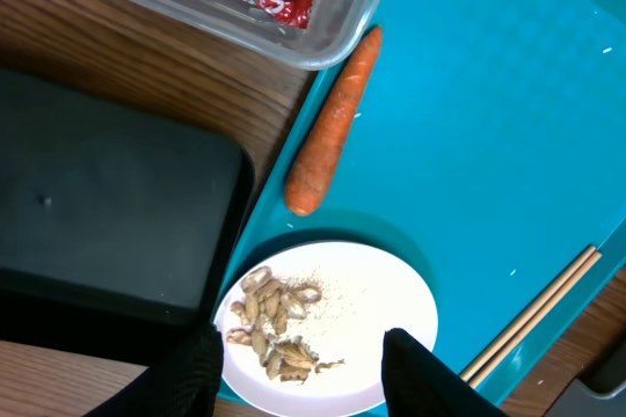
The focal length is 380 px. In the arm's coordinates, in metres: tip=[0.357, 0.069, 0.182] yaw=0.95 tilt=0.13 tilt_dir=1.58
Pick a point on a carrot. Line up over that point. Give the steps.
Carrot: at (317, 162)
Spot straight below the gripper: (276, 163)
Error right in the picture ≈ 0.026 m
Error up in the picture ≈ 0.004 m
Picture right, in the arm's axes = (cos(yaw), sin(yaw)) = (cos(0.95), sin(0.95)) = (0.582, 0.813)
Picture up, in the arm's axes = (-sin(yaw), cos(yaw)) = (-0.813, 0.582)
Move = error right × picture right + error up × picture up = 0.026 × (0.582, 0.813) + 0.004 × (-0.813, 0.582) = (0.012, 0.023) m
New position = tip + move = (0.357, 0.069) + (0.012, 0.023) = (0.369, 0.092) m
Distance to move = √(0.012² + 0.023²) = 0.026 m
Lined up before the move (within 0.02 m)? 0.026 ≥ 0.02, so no
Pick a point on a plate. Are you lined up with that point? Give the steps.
Plate: at (378, 299)
Spot straight below the gripper: (276, 163)
Error right in the picture ≈ 0.083 m
Error up in the picture ≈ -0.118 m
Picture right, in the arm's axes = (cos(yaw), sin(yaw)) = (cos(0.95), sin(0.95)) = (0.582, 0.813)
Picture up, in the arm's axes = (-sin(yaw), cos(yaw)) = (-0.813, 0.582)
Move = error right × picture right + error up × picture up = 0.083 × (0.582, 0.813) + (-0.118) × (-0.813, 0.582) = (0.144, -0.001) m
New position = tip + move = (0.357, 0.069) + (0.144, -0.001) = (0.501, 0.068) m
Distance to move = √(0.144² + (-0.001)²) = 0.144 m
Lined up (within 0.02 m)? 0.144 ≥ 0.02, so no
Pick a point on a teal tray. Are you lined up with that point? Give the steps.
Teal tray: at (507, 161)
Spot straight below the gripper: (276, 163)
Error right in the picture ≈ 0.173 m
Error up in the picture ≈ -0.003 m
Picture right, in the arm's axes = (cos(yaw), sin(yaw)) = (cos(0.95), sin(0.95)) = (0.582, 0.813)
Picture up, in the arm's axes = (-sin(yaw), cos(yaw)) = (-0.813, 0.582)
Move = error right × picture right + error up × picture up = 0.173 × (0.582, 0.813) + (-0.003) × (-0.813, 0.582) = (0.103, 0.139) m
New position = tip + move = (0.357, 0.069) + (0.103, 0.139) = (0.460, 0.208) m
Distance to move = √(0.103² + 0.139²) = 0.173 m
Lined up (within 0.02 m)? 0.173 ≥ 0.02, so no
